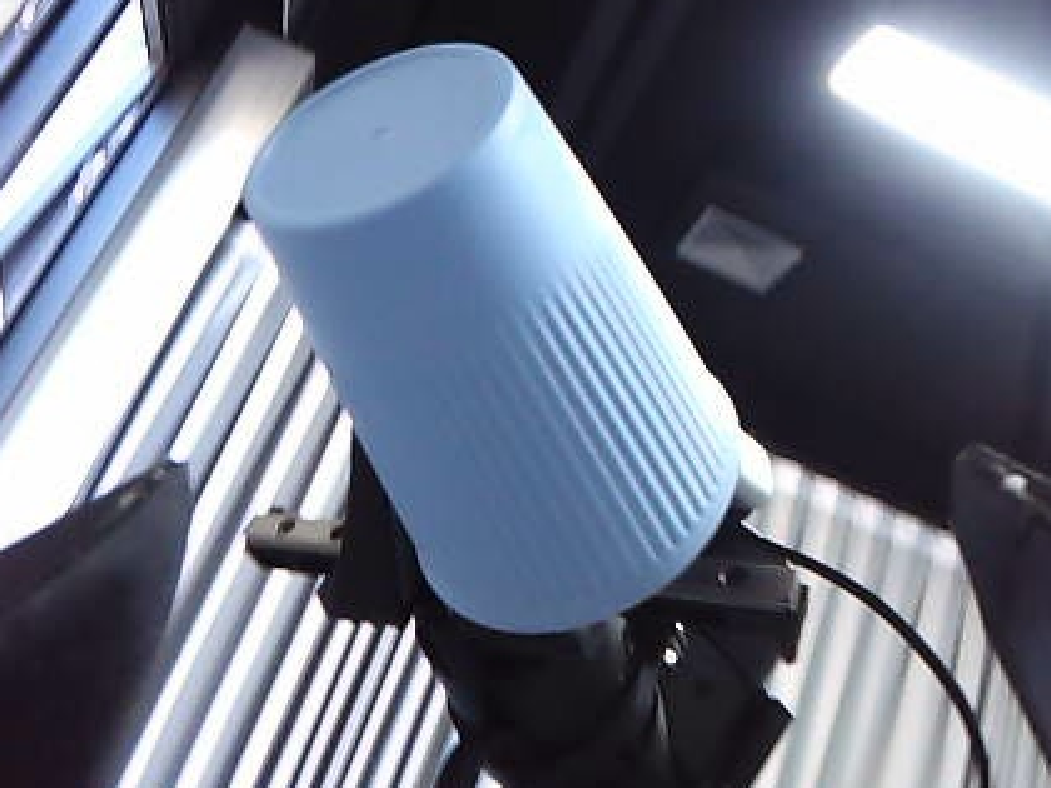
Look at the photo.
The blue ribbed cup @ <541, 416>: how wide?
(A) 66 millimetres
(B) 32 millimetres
(A)
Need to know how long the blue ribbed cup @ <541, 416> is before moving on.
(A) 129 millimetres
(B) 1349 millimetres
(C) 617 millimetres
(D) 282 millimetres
(A)
